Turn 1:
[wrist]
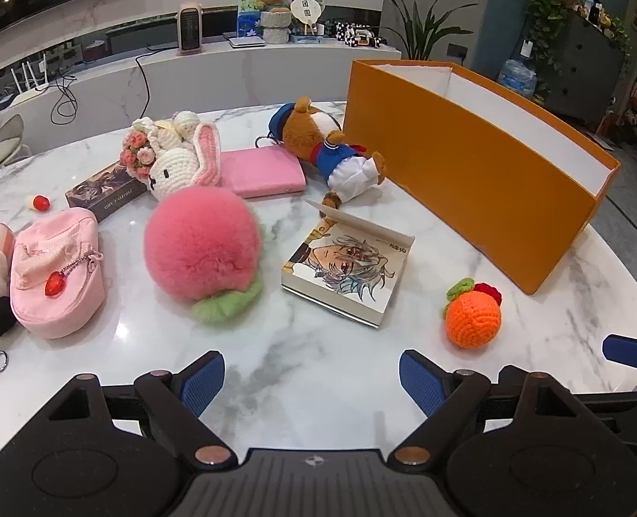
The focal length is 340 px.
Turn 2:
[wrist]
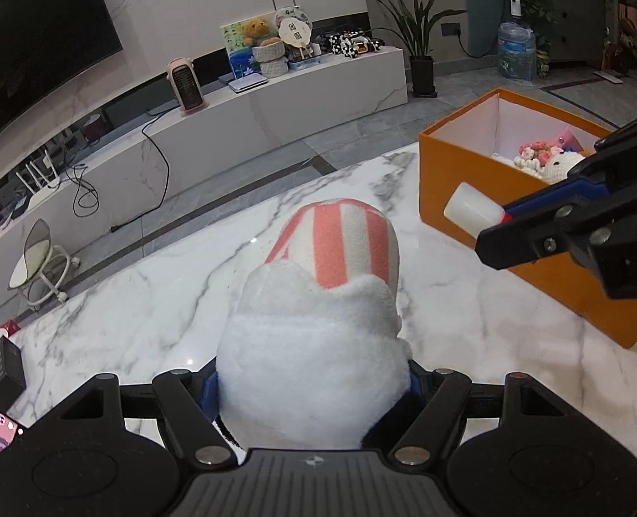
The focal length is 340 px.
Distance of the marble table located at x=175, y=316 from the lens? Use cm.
That's 36.7 cm.
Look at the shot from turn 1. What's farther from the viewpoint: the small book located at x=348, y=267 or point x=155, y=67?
Point x=155, y=67, I'd say.
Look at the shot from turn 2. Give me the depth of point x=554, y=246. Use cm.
Roughly 9.4 cm.
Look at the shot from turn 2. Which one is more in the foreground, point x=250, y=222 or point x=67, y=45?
Point x=250, y=222, by the look of it.
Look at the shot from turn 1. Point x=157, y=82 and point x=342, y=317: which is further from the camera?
It's point x=157, y=82.
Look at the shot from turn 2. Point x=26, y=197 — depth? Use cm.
Point x=26, y=197 sits about 114.3 cm away.
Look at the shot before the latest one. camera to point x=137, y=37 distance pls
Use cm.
Approximately 125.0 cm.
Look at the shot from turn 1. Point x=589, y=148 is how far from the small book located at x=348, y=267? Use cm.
Just about 36.5 cm.
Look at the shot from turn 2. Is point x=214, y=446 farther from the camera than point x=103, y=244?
No.
